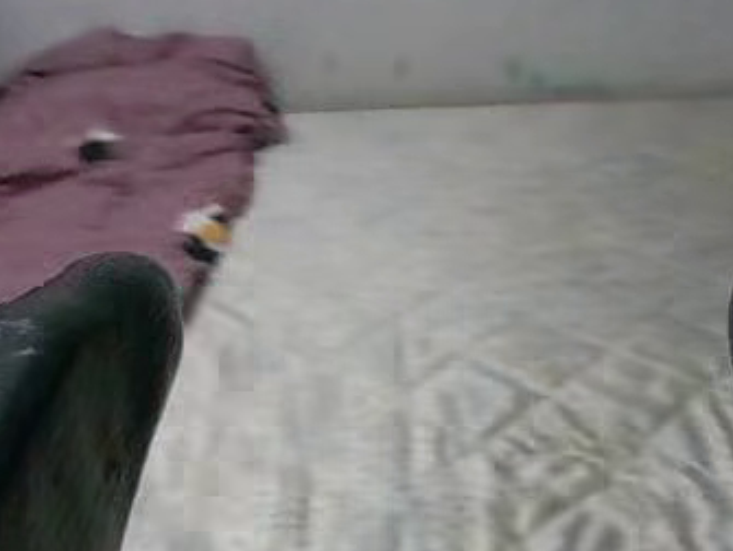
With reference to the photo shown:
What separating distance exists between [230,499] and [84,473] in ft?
2.006

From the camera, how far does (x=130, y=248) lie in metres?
0.987

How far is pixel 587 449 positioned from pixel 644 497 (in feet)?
0.204

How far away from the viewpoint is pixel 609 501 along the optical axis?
637 mm

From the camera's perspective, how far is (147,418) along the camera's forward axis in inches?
3.86

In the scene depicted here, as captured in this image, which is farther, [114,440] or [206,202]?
[206,202]

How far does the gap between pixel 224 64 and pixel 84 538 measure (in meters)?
1.313

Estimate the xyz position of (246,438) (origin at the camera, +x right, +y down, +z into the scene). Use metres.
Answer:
(-0.097, 0.131, 0.727)

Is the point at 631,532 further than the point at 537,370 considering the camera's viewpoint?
No

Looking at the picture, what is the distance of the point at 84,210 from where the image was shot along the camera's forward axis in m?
1.075

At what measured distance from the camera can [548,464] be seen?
0.676m

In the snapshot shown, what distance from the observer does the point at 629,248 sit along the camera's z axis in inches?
37.69

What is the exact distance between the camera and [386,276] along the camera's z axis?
3.088 ft

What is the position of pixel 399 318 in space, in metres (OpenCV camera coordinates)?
(0.032, 0.041, 0.871)

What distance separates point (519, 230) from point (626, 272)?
0.143 m

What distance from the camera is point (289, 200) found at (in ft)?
3.697

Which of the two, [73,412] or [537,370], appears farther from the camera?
[537,370]

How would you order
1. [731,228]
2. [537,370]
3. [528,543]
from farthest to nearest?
[731,228], [537,370], [528,543]

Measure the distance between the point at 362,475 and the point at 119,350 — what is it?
60.9 centimetres

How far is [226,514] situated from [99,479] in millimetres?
596

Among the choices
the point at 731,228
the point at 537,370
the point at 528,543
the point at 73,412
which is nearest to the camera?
the point at 73,412

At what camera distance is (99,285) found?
0.088 meters

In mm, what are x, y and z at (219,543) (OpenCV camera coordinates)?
(-102, 187, 631)
